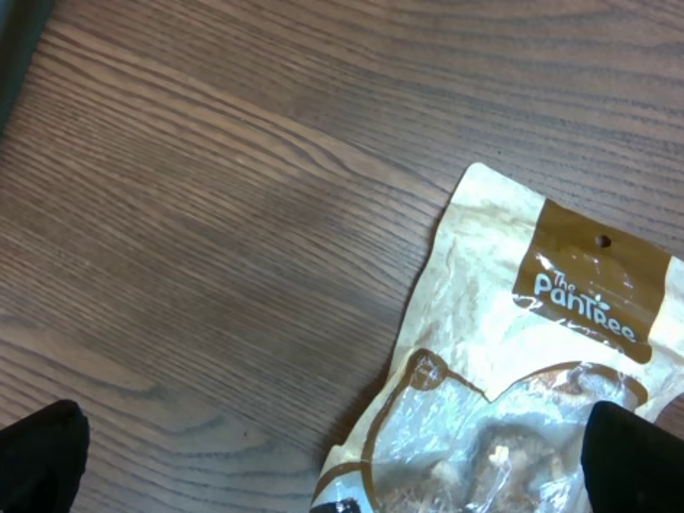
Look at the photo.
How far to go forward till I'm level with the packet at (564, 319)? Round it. 4 inches
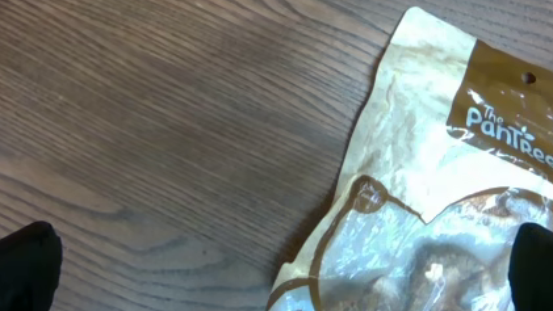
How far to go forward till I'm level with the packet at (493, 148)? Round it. 4 inches
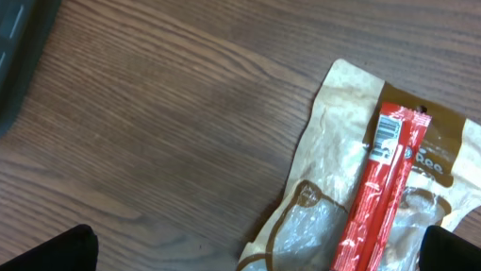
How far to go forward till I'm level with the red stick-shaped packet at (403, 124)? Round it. 5 inches
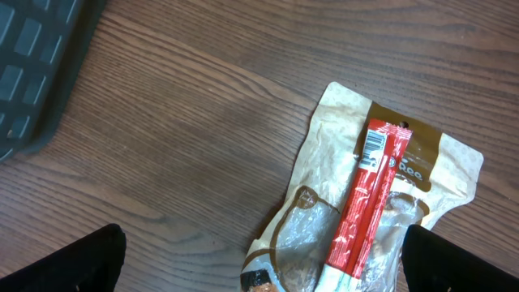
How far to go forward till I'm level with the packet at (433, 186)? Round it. 5 inches
